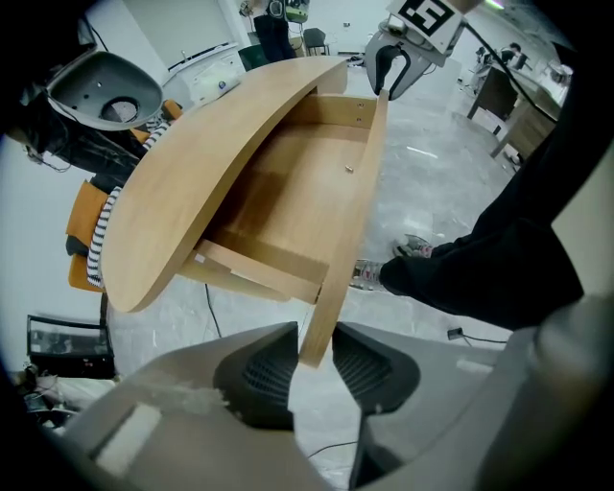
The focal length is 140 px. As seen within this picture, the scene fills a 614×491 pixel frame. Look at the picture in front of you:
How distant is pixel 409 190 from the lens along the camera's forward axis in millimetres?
578

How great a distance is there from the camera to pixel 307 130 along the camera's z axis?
244 millimetres

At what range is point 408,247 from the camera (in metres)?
0.45

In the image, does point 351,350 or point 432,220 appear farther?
point 432,220

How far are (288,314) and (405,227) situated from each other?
1.869ft

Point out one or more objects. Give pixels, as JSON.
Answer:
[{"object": "striped cloth", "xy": [95, 257]}]

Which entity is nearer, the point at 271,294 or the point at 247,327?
the point at 271,294

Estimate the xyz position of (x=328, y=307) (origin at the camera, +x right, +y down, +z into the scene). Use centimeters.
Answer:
(1.3, 4.2, 9.9)

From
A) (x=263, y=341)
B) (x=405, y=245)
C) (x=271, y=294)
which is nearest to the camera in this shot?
(x=263, y=341)

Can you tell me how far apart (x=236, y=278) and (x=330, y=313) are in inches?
8.30

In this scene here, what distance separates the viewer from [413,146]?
662 mm

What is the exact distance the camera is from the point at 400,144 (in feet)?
2.21

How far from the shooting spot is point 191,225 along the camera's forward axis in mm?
101

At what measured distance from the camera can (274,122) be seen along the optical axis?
0.14 meters

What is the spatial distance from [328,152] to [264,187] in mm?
125

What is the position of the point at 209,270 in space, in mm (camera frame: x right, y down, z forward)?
(-145, 32, 182)

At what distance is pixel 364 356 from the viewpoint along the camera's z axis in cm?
6.7

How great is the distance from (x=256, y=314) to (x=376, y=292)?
0.45m
